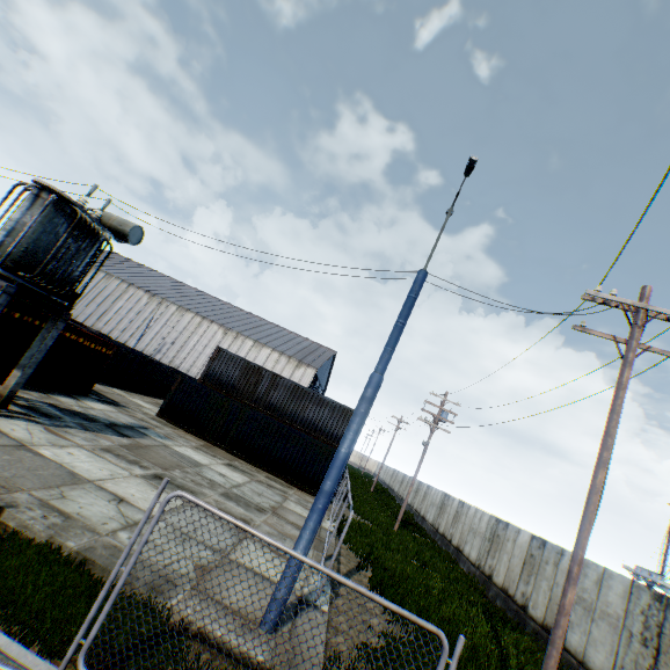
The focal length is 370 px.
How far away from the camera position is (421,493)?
3862cm

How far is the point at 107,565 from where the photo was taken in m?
6.28

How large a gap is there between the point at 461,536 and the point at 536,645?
41.7 feet

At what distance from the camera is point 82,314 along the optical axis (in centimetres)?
5410

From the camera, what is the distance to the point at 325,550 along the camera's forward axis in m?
11.7

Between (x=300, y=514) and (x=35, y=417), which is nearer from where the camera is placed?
(x=35, y=417)

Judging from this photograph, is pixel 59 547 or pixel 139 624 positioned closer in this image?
pixel 139 624

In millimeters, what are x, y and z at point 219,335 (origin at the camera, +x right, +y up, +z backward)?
(-16817, -193, -54101)

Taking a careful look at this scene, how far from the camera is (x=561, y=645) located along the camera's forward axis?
265 inches

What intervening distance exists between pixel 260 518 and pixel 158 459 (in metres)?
4.65

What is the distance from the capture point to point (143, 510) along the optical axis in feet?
29.8

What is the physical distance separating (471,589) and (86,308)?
59.0m

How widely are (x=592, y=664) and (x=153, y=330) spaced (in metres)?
55.6

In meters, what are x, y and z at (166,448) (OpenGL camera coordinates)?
(-7.60, -5.12, -16.66)

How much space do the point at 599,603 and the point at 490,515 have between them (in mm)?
9972

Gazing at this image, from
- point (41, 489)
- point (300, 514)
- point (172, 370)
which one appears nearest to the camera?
point (41, 489)

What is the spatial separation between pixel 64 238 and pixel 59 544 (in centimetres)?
862

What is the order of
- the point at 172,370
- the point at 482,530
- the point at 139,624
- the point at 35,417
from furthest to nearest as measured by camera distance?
the point at 172,370, the point at 482,530, the point at 35,417, the point at 139,624

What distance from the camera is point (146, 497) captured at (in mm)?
9959

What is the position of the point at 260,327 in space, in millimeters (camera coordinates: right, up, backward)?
(-12344, 1118, -61188)

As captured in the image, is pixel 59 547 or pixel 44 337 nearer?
pixel 59 547

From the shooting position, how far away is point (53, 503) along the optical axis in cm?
743

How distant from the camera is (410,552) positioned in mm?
18663
